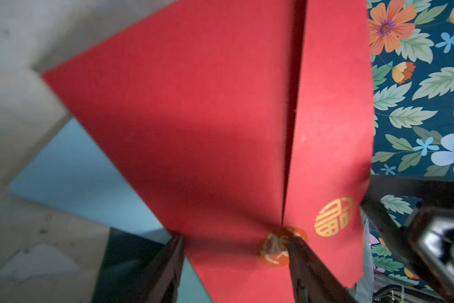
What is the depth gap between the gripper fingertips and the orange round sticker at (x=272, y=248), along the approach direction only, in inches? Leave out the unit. 0.2
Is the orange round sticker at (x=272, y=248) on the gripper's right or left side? right
